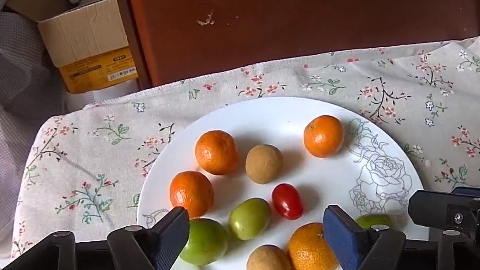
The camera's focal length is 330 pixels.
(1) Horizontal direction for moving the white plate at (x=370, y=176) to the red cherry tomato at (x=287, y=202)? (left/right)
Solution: left
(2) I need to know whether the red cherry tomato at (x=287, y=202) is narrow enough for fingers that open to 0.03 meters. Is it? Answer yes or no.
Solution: yes
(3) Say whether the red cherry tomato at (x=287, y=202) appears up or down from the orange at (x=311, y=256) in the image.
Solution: up
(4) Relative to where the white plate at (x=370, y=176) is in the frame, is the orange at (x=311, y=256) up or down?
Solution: down
